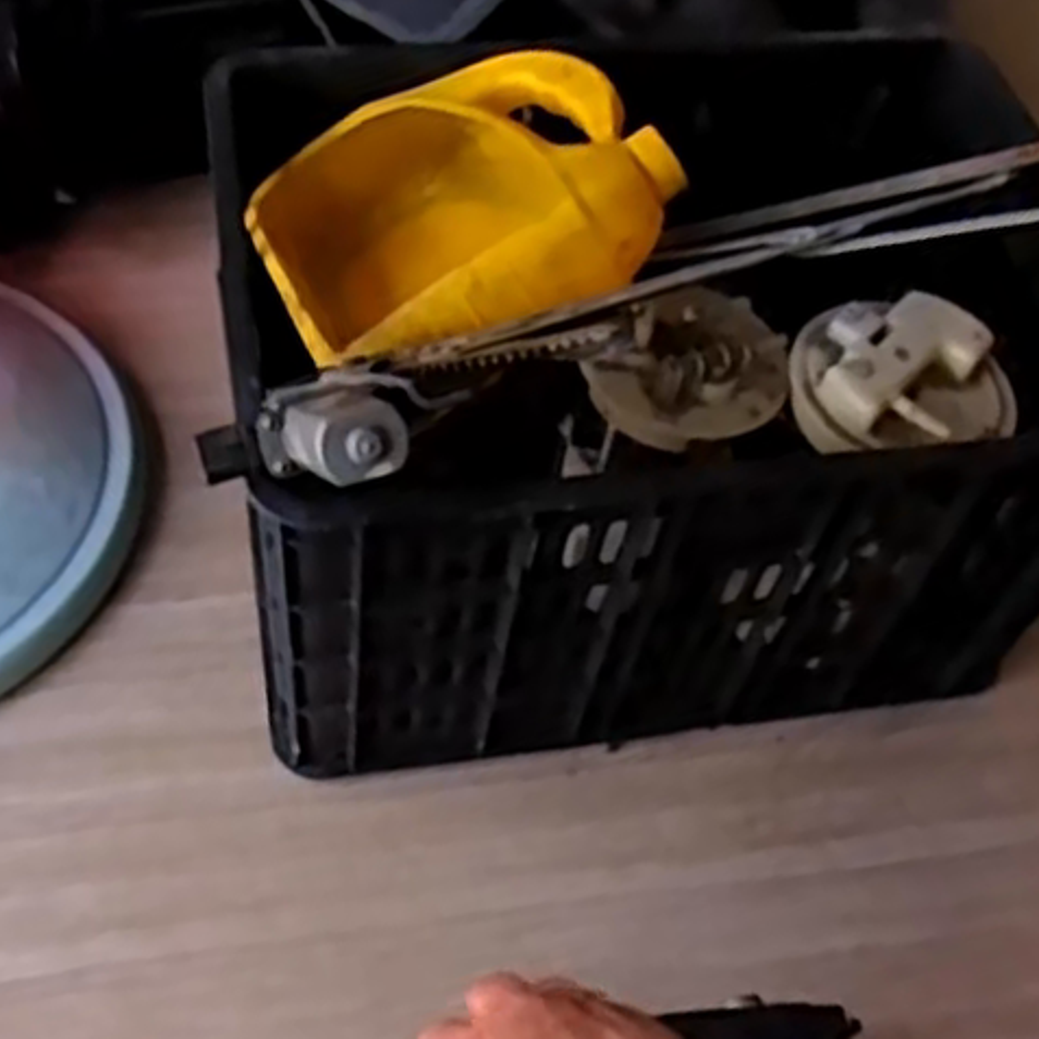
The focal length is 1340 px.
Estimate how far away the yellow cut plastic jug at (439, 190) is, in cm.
77.8
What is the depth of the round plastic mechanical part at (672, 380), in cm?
74.1
